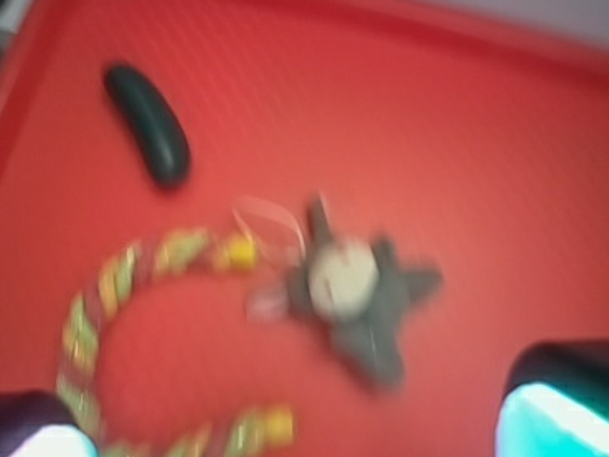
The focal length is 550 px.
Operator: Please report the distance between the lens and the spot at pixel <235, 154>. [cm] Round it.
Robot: Its depth is about 28 cm.
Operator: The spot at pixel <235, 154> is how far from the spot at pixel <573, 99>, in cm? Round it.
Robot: Just about 19 cm.
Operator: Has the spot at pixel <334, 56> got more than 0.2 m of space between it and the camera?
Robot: yes
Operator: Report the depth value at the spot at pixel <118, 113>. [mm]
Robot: Close to 282 mm.
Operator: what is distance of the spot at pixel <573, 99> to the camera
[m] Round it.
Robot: It's 0.30 m away.
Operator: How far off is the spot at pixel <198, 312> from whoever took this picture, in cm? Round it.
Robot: The depth is 26 cm.
